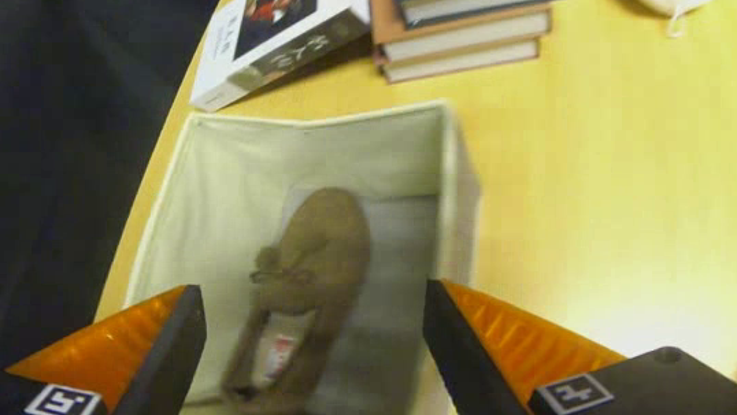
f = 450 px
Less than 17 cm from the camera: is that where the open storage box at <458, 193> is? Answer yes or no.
no
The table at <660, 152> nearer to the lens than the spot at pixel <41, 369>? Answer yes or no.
no
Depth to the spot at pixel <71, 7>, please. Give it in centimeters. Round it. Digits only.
70
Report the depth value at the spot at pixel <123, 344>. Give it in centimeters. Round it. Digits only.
11
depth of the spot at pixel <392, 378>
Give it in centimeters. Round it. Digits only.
35
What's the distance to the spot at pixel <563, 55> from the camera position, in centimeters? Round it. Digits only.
40
